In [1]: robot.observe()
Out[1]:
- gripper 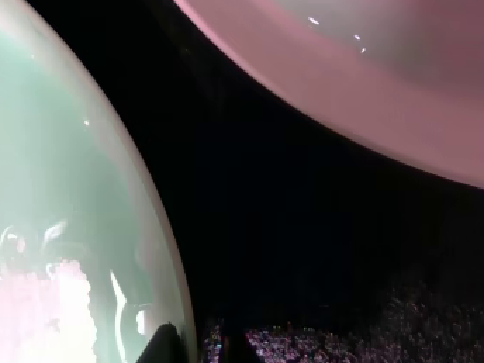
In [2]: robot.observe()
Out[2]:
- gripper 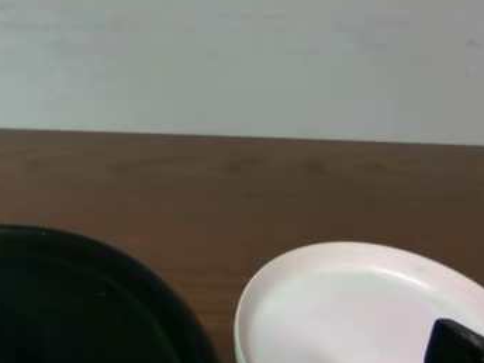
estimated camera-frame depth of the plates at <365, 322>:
32.9 centimeters.
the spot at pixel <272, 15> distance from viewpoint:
54.4 centimeters.
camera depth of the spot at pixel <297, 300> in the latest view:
33.4 centimeters.
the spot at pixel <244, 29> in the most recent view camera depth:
55.0 centimeters.
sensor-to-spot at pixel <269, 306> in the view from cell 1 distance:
11.2 centimeters.
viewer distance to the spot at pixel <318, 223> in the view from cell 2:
45.3 centimeters.
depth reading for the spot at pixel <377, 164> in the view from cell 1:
10.5 centimeters.
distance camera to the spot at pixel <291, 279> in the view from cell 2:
33.9 centimeters.
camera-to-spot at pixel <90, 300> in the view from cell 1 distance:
11.2 centimeters.
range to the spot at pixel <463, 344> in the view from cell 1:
11.1 centimeters.
